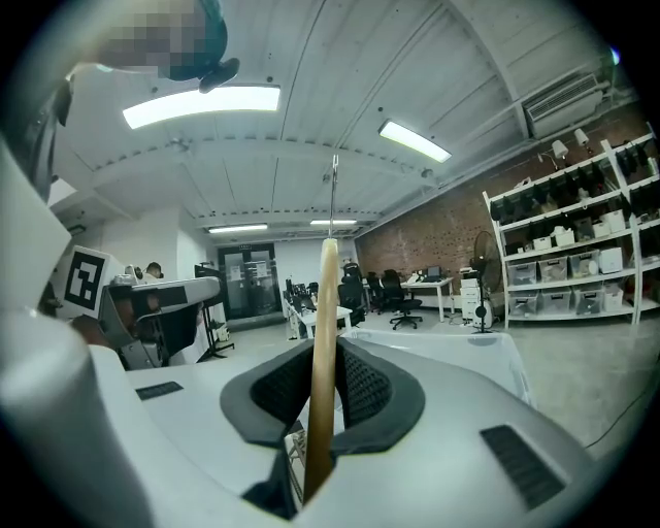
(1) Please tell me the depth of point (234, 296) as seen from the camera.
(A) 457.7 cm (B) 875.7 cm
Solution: A
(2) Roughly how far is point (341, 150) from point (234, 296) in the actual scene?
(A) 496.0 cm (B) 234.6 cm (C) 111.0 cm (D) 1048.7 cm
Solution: A
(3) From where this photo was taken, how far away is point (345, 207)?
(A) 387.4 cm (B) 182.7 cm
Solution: A
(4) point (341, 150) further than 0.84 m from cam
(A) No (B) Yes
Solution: B
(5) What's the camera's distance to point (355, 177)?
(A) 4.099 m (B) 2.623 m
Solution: B
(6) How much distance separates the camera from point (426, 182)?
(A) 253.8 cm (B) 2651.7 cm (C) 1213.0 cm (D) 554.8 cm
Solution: A
